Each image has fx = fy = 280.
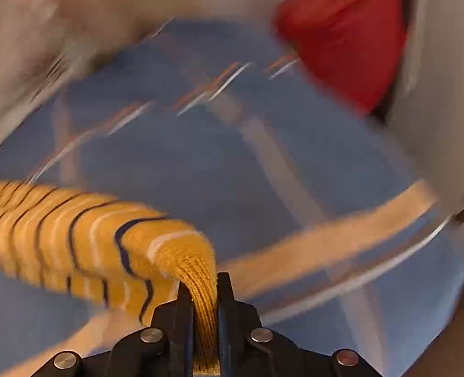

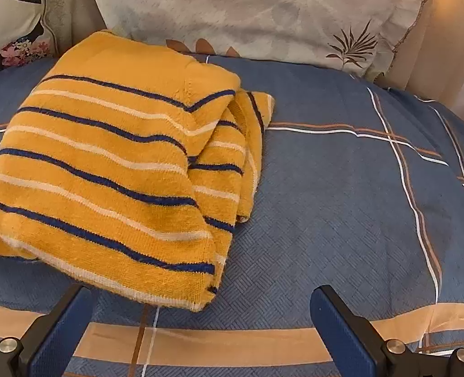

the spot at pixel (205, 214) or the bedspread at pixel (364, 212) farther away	the bedspread at pixel (364, 212)
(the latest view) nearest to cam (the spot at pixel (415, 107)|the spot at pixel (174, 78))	the spot at pixel (174, 78)
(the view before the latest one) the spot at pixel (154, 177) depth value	21.7 centimeters
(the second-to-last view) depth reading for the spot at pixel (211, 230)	19.7 centimeters
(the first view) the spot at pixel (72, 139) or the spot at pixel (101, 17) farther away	the spot at pixel (101, 17)
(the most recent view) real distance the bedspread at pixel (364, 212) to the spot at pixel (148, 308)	19.0 centimeters
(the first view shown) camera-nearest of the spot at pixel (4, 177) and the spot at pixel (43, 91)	the spot at pixel (4, 177)
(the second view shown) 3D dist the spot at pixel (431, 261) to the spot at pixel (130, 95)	29.4 centimeters
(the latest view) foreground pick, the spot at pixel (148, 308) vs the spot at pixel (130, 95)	the spot at pixel (148, 308)
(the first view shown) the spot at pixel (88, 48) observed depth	33.7 centimeters
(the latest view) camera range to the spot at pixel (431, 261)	20.0 centimeters
